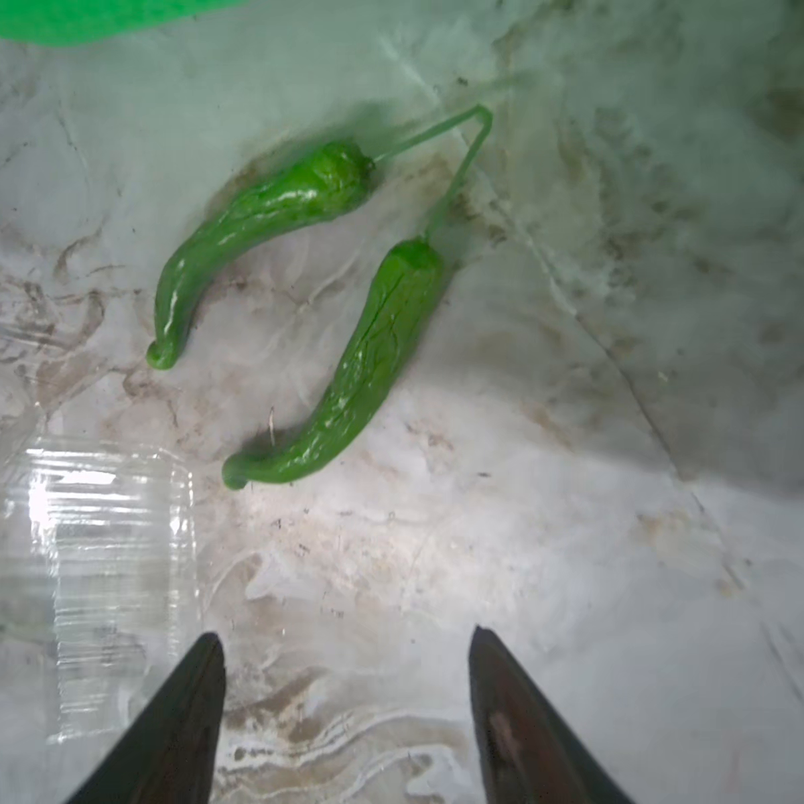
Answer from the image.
What up/down adjustment of the end effector, in its own frame, centers it on the small green pepper at (323, 188)?
[A] up 8.1 centimetres
[B] down 8.1 centimetres
A
Tell me how much farther the gripper must advance to line up with the small green pepper at (323, 188).
[A] 10.1 centimetres
[B] 7.1 centimetres
[C] 14.5 centimetres
B
How far must the arm move sideways so the gripper is aligned with the small green pepper at (323, 188) in centimetres?
left 0.8 centimetres
